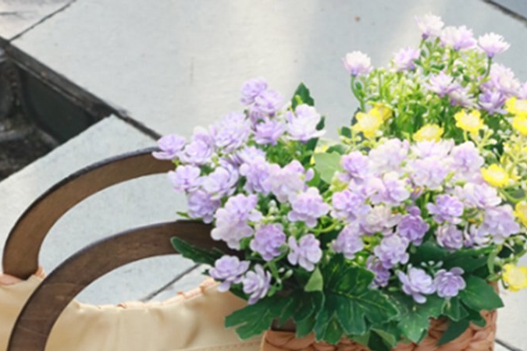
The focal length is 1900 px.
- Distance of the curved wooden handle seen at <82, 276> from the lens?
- around 99.9 centimeters
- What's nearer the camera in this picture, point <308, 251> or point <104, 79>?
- point <308, 251>
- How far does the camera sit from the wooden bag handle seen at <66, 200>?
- around 109.1 centimeters
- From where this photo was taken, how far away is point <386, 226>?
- around 97.3 centimeters
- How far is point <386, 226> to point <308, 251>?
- around 4.7 centimeters
